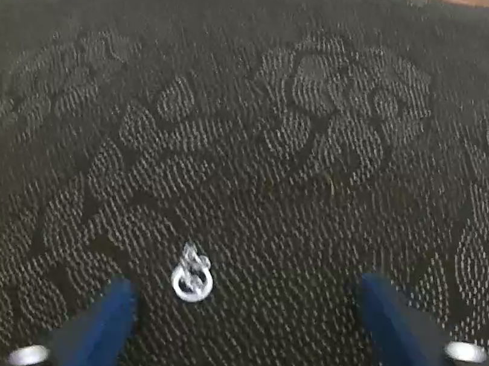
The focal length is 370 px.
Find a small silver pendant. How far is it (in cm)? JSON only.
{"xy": [192, 277], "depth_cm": 12.3}
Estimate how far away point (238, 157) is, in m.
0.152
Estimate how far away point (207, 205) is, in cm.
14.0
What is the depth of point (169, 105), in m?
0.168
